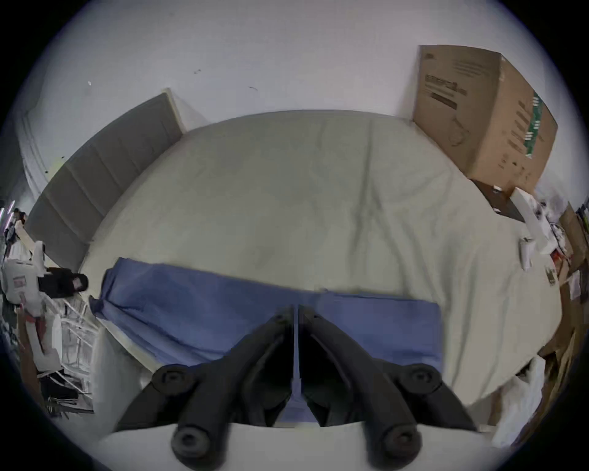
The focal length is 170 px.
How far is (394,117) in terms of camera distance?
2.343ft

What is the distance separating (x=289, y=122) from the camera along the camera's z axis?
67.2cm

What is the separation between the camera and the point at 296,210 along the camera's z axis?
13.08 inches

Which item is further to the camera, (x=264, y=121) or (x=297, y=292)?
(x=264, y=121)

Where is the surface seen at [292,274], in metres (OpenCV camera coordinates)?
(-0.003, 0.058, 0.254)

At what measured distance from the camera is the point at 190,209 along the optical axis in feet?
1.23

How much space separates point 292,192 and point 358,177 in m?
0.16

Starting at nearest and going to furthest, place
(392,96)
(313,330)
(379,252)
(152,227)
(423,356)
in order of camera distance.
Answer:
(313,330) < (423,356) < (379,252) < (152,227) < (392,96)

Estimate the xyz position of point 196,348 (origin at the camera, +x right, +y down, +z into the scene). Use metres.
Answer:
(-0.137, 0.157, 0.186)

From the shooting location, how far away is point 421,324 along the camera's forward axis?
0.577 feet

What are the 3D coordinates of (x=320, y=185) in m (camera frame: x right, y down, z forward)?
(0.058, -0.113, 0.373)

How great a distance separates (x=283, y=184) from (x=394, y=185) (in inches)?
10.17

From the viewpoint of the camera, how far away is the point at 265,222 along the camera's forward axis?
0.32 metres

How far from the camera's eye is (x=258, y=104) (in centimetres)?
82.2

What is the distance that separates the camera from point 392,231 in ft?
0.92

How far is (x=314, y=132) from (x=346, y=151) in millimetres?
184

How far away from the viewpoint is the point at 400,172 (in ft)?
1.26

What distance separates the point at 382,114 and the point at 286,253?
961 mm

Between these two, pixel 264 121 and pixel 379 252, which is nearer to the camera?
pixel 379 252

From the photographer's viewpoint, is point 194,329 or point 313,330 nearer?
point 313,330

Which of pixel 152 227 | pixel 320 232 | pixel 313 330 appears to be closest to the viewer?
pixel 313 330

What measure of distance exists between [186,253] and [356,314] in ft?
1.02

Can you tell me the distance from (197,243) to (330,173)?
0.34 m
